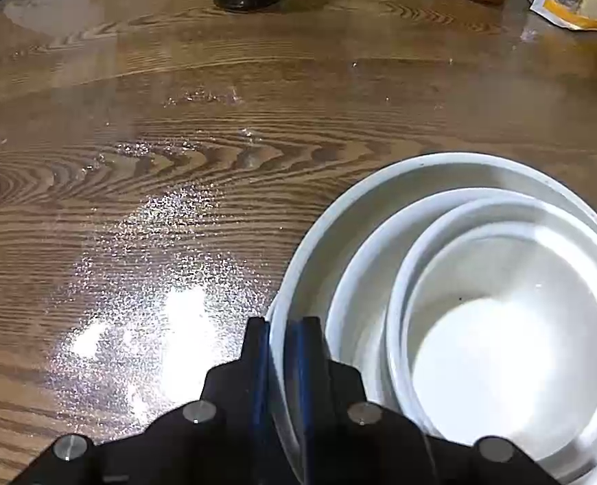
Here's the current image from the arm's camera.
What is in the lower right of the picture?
Nested white bowls
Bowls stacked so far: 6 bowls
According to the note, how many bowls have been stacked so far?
6 bowls
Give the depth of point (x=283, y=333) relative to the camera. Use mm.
109
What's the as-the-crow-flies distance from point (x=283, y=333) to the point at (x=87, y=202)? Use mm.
158
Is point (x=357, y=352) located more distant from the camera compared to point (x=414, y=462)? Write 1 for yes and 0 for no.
1
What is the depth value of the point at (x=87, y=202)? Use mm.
210
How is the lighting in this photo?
Bright, with strong glare
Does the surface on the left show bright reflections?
Yes, there are bright reflections on the surface there.
